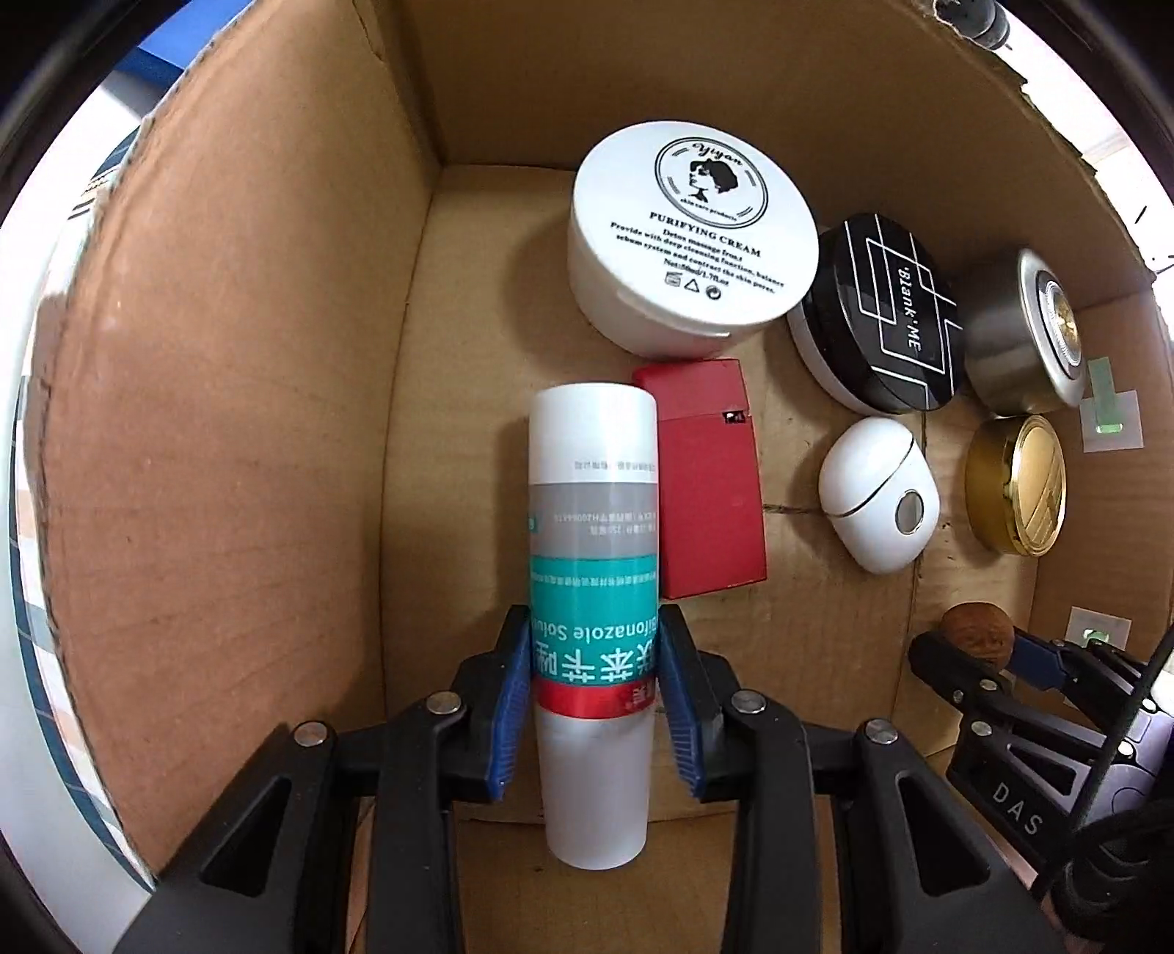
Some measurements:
In this image, would the cardboard box @ (312, 323) be right or left of the white tube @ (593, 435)?
Left.
Moving the cardboard box @ (312, 323) horizontally to reach the white round jar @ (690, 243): right or left?
Right.
Against the white round jar, is the white tube down or up in the picture?
Down.
Looking at this image, is the white tube too wide for a gripper whose fingers open to 1 cm? (Y/N)
Y.
